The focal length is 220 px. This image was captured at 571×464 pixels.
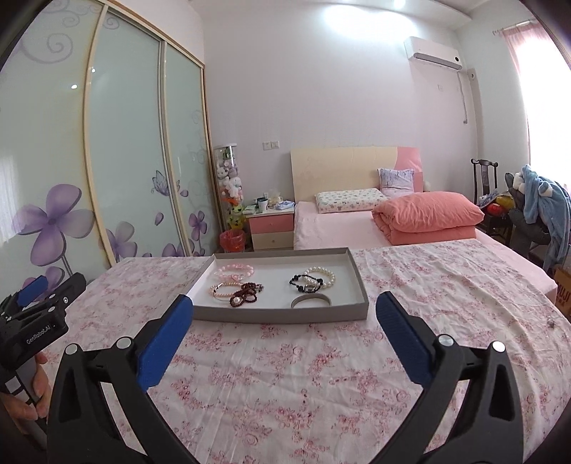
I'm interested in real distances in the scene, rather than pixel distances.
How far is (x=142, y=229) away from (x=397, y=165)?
2.45 meters

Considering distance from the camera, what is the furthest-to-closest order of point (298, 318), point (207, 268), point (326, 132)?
point (326, 132) → point (207, 268) → point (298, 318)

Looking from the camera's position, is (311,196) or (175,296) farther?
(311,196)

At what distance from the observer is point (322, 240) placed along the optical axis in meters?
1.39

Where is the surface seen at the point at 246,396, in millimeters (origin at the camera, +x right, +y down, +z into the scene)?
(-45, 192, 202)

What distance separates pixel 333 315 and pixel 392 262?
23.6cm

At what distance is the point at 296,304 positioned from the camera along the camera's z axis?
367 millimetres

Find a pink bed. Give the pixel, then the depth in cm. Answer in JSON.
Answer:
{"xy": [357, 221], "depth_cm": 161.6}

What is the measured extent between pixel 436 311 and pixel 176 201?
1.76 metres

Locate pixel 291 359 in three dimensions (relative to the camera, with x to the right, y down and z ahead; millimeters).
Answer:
(8, 168, 255)

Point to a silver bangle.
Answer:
[310,302]

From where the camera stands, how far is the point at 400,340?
0.250 feet

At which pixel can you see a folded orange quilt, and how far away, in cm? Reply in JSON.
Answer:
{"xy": [428, 213], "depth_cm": 109.0}

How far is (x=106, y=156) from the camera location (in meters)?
0.86

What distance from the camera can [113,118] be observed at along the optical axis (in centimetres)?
86.7

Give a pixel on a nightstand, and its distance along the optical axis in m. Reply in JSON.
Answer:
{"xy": [272, 228], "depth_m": 2.150}

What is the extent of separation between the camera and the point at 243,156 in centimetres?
229.6

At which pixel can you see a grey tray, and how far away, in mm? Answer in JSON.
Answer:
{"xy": [278, 314], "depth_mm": 314}

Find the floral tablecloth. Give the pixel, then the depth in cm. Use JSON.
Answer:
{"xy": [321, 374], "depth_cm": 22.6}

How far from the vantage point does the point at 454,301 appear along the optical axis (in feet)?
0.95

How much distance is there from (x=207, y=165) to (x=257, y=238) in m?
0.97

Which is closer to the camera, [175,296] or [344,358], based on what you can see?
[344,358]

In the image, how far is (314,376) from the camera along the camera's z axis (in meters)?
0.22
